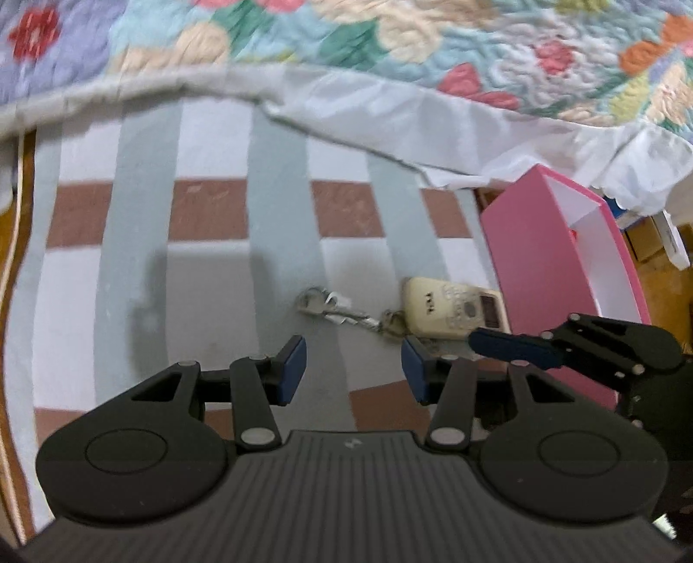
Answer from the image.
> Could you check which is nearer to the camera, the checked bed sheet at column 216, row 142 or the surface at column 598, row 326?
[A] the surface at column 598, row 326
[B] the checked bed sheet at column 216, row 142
[A] the surface at column 598, row 326
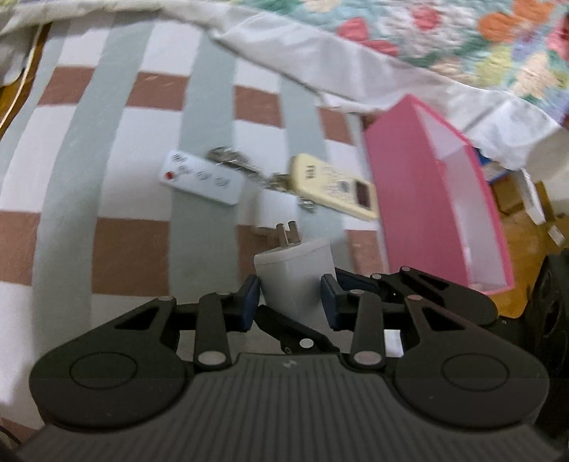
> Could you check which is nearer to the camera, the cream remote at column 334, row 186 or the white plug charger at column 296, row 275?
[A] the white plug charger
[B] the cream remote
[A] the white plug charger
